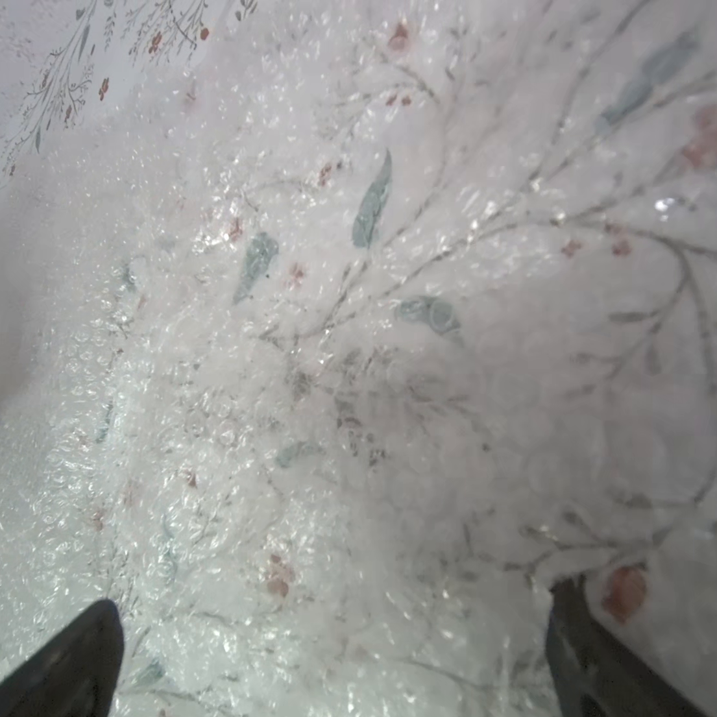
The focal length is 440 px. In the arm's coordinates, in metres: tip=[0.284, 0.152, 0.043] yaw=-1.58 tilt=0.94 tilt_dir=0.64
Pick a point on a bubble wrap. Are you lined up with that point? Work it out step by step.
Bubble wrap: pixel (464, 301)
Where the gripper would land if lowered vertically: (416, 601)
Error right in the image: about 0.019 m
Error up in the image: about 0.078 m
Image right, in the arm's axes = (cos(yaw), sin(yaw)) = (cos(-1.58), sin(-1.58)) = (-0.009, -1.000)
Image up, in the arm's axes = (-sin(yaw), cos(yaw)) = (1.000, -0.009)
Move = error right * image right + error up * image up = 0.019 * (-0.009, -1.000) + 0.078 * (1.000, -0.009) = (0.078, -0.020) m
Goal = tip + move = (0.284, 0.152) + (0.078, -0.020) = (0.362, 0.132) m
Distance to move = sqrt(0.078^2 + (-0.020)^2) = 0.081 m
Lined up (within 0.02 m)? 0.081 >= 0.02, so no
